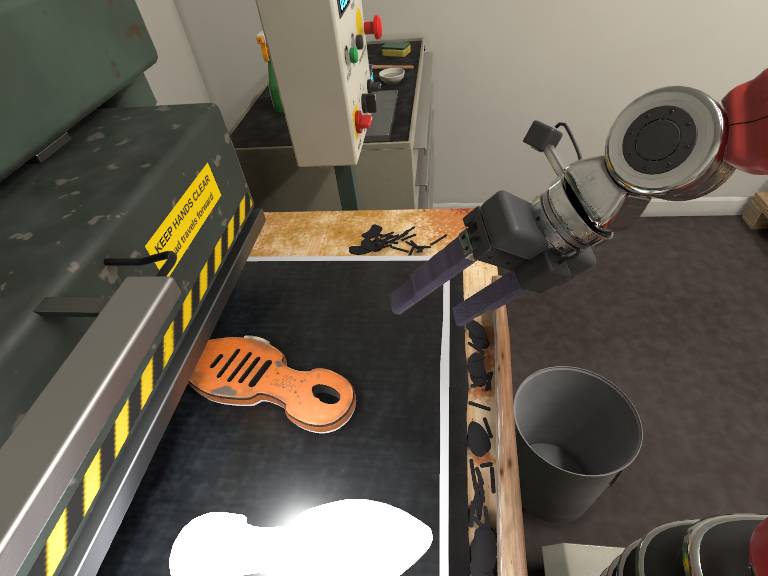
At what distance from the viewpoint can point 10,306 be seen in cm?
34.1

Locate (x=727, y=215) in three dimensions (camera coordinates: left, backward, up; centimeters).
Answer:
(-169.6, -219.7, 35.8)

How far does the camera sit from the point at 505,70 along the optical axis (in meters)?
1.845

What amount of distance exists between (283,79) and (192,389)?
20.66 inches

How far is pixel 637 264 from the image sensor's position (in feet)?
6.618

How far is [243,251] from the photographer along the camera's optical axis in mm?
658

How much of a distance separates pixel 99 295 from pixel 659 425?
5.432 feet

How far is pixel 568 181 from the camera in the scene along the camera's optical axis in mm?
362

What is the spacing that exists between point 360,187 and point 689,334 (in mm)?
1410

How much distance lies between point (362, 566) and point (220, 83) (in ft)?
6.884

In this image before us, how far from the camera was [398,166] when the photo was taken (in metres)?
1.205

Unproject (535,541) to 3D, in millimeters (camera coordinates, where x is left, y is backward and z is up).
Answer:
(-434, -1274, -726)

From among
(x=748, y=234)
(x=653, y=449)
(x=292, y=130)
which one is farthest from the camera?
(x=748, y=234)

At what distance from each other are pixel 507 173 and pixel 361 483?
1957 millimetres

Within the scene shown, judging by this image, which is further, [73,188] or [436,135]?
[436,135]

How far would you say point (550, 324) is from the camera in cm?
182.2

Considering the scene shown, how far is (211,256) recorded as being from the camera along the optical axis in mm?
587

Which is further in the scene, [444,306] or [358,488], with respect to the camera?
[444,306]

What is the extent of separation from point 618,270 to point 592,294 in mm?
209

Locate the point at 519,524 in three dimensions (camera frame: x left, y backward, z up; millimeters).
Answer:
(-135, -445, -236)

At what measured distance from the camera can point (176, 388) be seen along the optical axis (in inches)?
19.54

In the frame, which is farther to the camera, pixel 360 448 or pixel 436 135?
pixel 436 135

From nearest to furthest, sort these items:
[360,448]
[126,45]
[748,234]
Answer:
1. [360,448]
2. [126,45]
3. [748,234]
